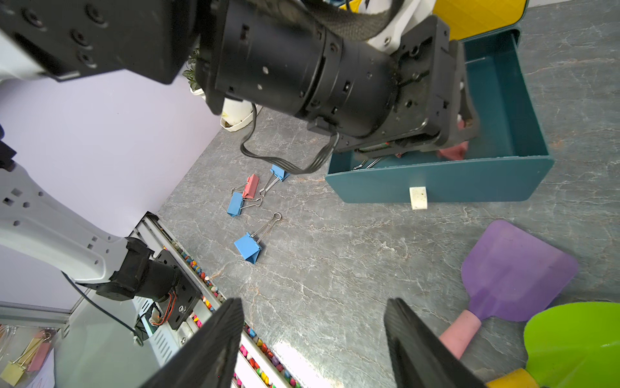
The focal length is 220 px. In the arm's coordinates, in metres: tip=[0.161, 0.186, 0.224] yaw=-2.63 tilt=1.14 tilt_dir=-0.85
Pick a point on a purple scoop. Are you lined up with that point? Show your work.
Purple scoop: pixel (515, 272)
Spot straight below the gripper: (390, 343)
Error right in the picture ≈ 0.139 m
Error up in the picture ≈ 0.054 m
Picture right, in the arm's axes = (cos(yaw), sin(yaw)) = (cos(-2.63), sin(-2.63)) = (-0.872, -0.490)
Picture up, in the arm's axes = (-sin(yaw), cos(yaw)) = (0.490, -0.872)
Move = error right × picture right + error up × picture up = 0.139 × (-0.872, -0.490) + 0.054 × (0.490, -0.872) = (-0.095, -0.115) m
Target = tip + move = (0.161, 0.186) + (-0.095, -0.115) = (0.066, 0.071) m
Distance to move = √((-0.095)² + (-0.115)²) = 0.149 m
Lined up (within 0.02 m)? 0.149 ≥ 0.02, so no
